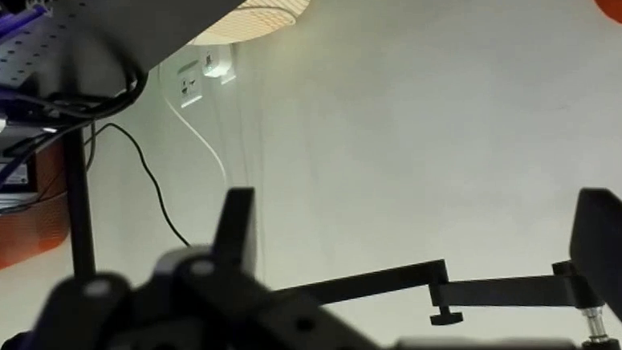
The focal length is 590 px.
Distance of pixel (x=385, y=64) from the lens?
The camera is 1.4 metres from pixel (x=385, y=64).
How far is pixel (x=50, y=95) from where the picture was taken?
Around 0.8 metres.
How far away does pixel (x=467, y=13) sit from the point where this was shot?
Around 1.2 metres.
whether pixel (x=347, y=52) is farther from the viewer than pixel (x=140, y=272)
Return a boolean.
False
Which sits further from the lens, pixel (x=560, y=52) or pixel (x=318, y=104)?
I think pixel (x=318, y=104).
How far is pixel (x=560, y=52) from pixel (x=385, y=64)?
Roughly 0.4 metres in a straight line.
